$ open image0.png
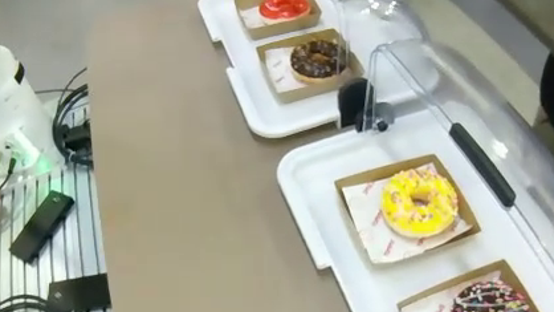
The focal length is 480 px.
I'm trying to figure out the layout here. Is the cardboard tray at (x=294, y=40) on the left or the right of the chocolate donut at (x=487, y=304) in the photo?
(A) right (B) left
B
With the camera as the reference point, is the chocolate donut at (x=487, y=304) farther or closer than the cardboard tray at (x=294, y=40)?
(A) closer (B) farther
A
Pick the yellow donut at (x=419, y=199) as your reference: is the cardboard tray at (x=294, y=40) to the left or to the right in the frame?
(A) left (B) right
A
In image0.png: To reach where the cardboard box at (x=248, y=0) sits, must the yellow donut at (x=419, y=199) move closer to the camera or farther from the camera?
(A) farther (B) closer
A
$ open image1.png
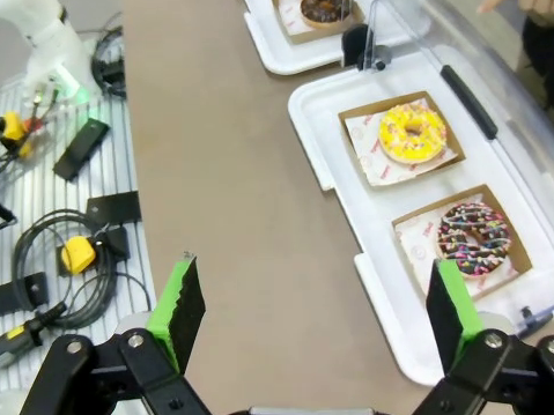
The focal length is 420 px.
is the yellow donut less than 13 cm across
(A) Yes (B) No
A
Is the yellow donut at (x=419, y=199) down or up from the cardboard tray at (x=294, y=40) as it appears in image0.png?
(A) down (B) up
A
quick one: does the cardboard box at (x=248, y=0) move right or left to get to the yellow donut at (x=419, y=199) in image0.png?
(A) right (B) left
A
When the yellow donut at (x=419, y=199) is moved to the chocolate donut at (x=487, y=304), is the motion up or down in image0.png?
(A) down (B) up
A
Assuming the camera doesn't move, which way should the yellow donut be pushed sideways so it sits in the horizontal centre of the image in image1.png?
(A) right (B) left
B
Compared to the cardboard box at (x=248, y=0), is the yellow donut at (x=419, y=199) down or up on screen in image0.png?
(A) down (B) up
A
